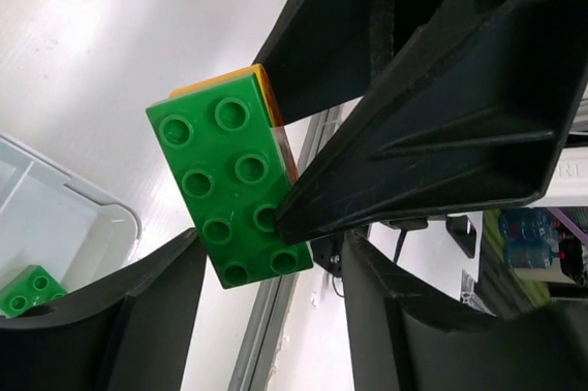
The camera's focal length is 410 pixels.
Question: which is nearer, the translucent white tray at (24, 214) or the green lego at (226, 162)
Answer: green lego

